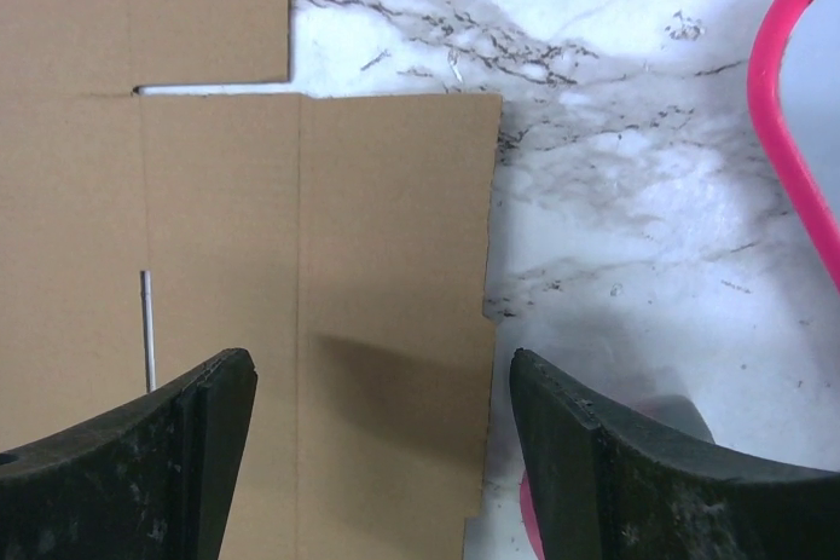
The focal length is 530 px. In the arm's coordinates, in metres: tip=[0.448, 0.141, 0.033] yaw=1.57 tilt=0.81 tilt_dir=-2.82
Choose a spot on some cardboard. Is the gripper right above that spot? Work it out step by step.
Cardboard: pixel (294, 205)
Going straight down, the gripper lands at: (398, 347)
Gap right in the picture ≈ -0.034 m
Gap up in the picture ≈ 0.045 m
Picture right, in the arm's axes = (cos(yaw), sin(yaw)) = (cos(1.57), sin(1.57)) = (0.001, 1.000)
Picture up, in the arm's axes = (-sin(yaw), cos(yaw)) = (-1.000, 0.001)
Move = gap right · picture right + gap up · picture up = -0.034 · (0.001, 1.000) + 0.045 · (-1.000, 0.001) = (-0.045, -0.034) m
Target = tip + move = (0.448, 0.141) + (-0.045, -0.034) = (0.403, 0.107) m
Distance to move = √((-0.045)² + (-0.034)²) = 0.056 m
Lined up (within 0.02 m)? 0.056 ≥ 0.02, so no
